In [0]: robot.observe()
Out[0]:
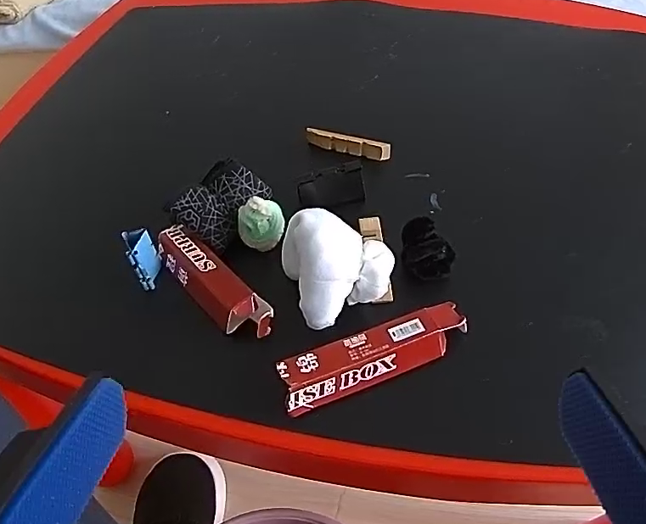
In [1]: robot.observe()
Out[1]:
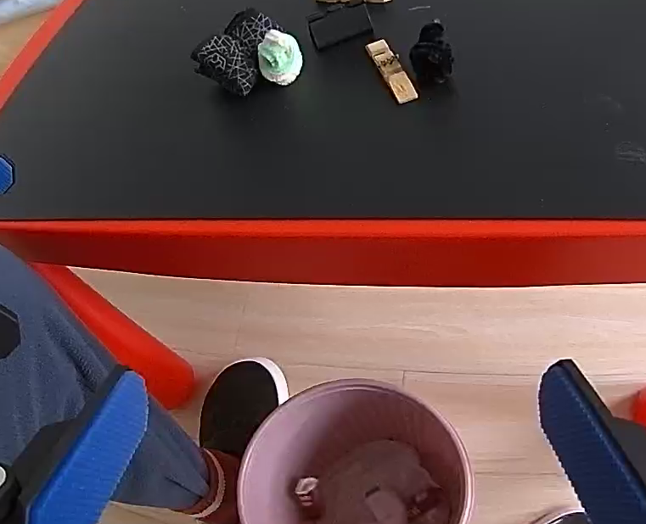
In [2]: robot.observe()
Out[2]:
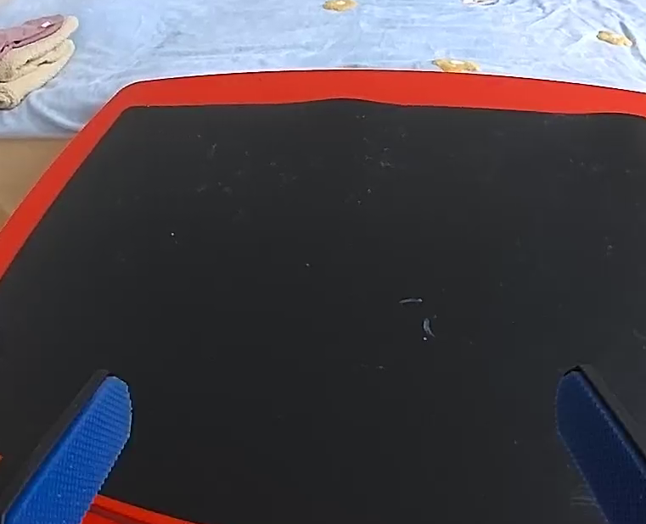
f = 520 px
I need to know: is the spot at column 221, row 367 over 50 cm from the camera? No.
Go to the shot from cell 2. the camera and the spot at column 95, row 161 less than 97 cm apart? Yes.
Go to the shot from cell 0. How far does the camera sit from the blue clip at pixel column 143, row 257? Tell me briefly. The blue clip at pixel column 143, row 257 sits about 28.1 cm away.
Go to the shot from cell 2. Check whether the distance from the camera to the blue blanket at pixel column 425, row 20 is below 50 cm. No.
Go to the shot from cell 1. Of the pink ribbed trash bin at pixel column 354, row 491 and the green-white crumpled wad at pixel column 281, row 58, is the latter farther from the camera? No.
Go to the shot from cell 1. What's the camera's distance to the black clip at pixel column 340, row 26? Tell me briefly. Its depth is about 31.2 cm.
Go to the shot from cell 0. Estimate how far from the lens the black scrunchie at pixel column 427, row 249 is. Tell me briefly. That's 26.7 cm.
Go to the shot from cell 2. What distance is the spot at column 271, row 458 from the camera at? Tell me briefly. Depth: 29.9 cm.
